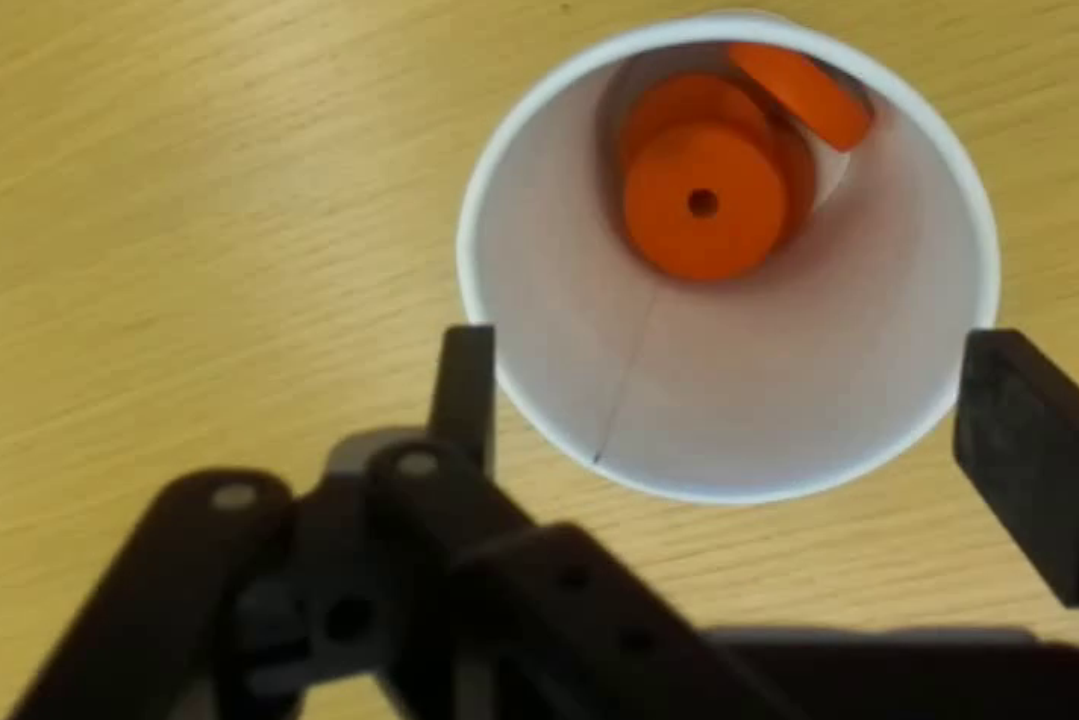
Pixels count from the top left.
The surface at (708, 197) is 2.9 centimeters above the table.
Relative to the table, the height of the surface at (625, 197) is 3.2 centimeters.
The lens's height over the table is 28.5 centimeters.
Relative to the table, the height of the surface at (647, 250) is 3.5 centimeters.
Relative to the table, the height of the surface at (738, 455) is 9.5 centimeters.
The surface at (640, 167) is 3.6 centimeters above the table.
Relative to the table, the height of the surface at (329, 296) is 0.0 centimeters.
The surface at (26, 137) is 0.0 centimeters above the table.
